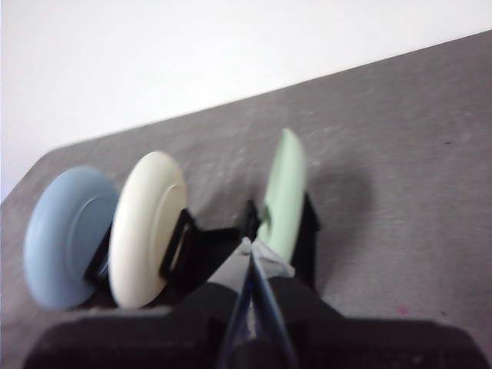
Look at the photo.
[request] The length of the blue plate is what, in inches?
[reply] approximately 7.5 inches
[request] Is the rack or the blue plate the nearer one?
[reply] the blue plate
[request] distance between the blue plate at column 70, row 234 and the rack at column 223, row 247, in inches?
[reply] approximately 8.0 inches
